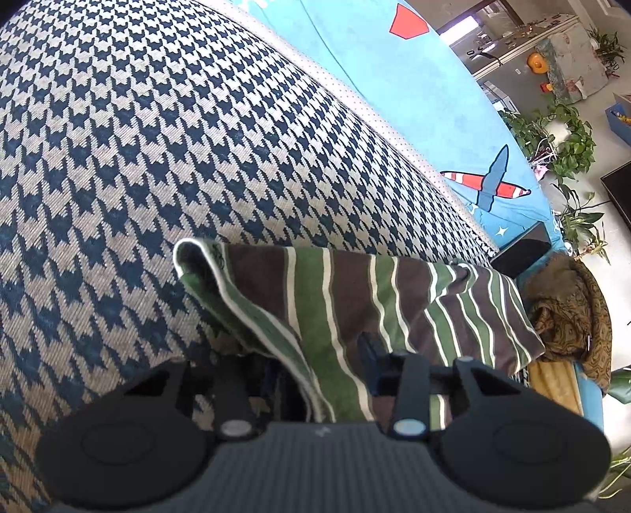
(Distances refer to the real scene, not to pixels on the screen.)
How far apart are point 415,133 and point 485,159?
0.139 m

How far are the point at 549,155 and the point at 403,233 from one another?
1.448 m

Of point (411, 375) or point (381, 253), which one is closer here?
point (411, 375)

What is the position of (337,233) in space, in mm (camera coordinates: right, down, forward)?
(12, -31, 234)

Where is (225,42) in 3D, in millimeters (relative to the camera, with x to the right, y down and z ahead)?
(-101, -241, 226)

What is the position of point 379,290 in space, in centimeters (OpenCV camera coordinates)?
(4.4, 1.4, 22.5)

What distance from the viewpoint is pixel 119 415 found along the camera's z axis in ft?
0.181

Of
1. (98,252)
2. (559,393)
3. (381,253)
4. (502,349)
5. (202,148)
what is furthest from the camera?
(559,393)

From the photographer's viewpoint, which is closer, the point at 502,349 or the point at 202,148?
the point at 202,148

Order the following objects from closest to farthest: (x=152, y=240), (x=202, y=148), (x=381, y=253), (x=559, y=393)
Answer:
(x=152, y=240)
(x=202, y=148)
(x=381, y=253)
(x=559, y=393)

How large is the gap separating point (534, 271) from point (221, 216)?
0.618m

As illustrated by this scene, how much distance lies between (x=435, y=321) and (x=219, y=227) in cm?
20.7

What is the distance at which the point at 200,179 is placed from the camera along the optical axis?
17.1 centimetres

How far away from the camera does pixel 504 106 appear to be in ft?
3.933

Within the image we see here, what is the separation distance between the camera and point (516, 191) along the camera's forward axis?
45.3cm

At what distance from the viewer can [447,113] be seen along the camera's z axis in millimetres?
370

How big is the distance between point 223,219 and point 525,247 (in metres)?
0.593

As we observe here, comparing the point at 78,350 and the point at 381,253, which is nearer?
the point at 78,350

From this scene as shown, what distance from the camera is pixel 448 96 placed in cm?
35.2

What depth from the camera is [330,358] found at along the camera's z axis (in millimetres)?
175

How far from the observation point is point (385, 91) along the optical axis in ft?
1.158

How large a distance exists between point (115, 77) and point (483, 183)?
0.535 meters

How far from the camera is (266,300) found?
159 mm
